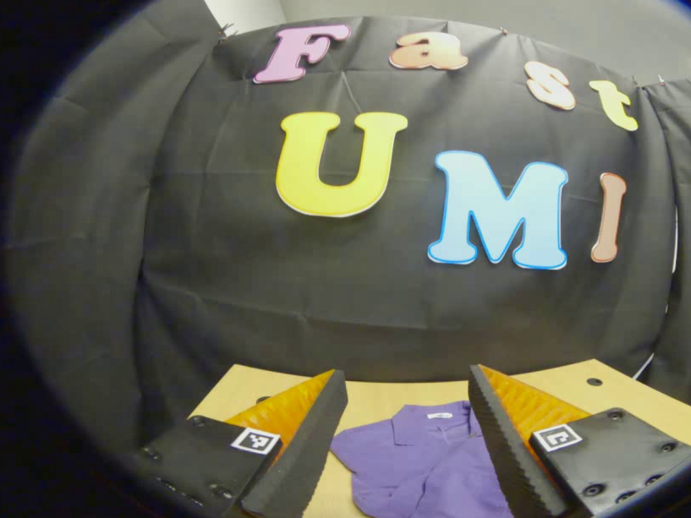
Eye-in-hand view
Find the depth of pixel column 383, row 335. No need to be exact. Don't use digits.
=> twenty-seven inches
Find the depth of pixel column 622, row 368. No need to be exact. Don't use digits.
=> twenty-one inches
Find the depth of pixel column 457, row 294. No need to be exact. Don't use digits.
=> twenty-five inches
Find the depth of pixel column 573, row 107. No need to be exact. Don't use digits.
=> twenty-one inches
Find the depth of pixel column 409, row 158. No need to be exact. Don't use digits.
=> twenty-six inches
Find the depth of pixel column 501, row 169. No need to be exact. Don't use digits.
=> twenty-four inches
